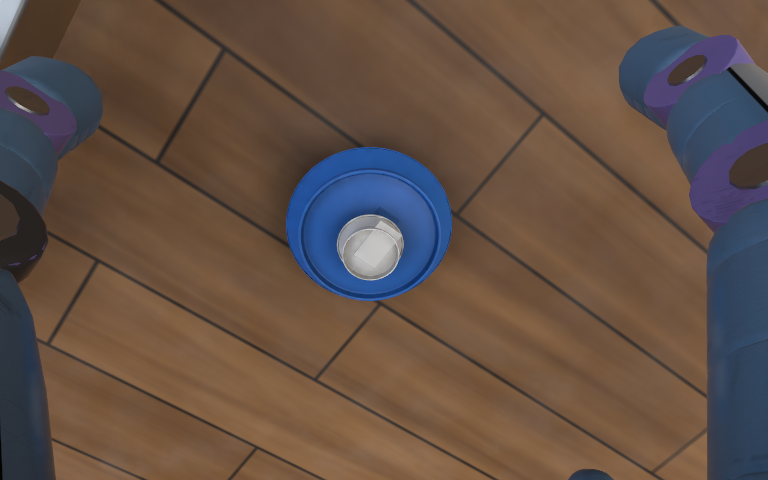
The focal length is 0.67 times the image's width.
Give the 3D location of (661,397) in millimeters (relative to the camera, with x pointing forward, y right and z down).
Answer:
(400, 214, 121)

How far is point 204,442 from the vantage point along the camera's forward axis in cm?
40.0

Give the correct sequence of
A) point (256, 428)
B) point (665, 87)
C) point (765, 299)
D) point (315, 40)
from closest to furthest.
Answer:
point (765, 299)
point (665, 87)
point (315, 40)
point (256, 428)

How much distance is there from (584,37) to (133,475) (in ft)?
1.468

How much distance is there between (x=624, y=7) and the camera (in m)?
0.284

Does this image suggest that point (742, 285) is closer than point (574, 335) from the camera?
Yes

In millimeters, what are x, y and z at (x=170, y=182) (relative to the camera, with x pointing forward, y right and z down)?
(314, -129, -35)

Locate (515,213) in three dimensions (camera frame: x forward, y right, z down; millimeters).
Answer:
(332, 84, -17)

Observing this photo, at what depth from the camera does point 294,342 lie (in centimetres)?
36.5

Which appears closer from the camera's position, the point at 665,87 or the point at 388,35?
the point at 665,87

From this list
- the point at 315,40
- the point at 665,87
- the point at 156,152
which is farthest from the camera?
the point at 156,152

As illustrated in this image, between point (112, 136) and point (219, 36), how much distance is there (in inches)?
3.43

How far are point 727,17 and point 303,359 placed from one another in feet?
1.099

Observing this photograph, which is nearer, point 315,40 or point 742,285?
point 742,285

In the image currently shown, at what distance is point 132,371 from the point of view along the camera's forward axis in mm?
370

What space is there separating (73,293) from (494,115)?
0.293 meters

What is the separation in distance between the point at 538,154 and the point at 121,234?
264mm

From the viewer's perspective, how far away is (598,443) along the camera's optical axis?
417mm

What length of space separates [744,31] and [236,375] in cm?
38.5

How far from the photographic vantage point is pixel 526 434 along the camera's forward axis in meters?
0.410

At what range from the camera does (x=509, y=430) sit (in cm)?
40.8

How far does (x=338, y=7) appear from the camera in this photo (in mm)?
278

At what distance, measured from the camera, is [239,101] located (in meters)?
0.296
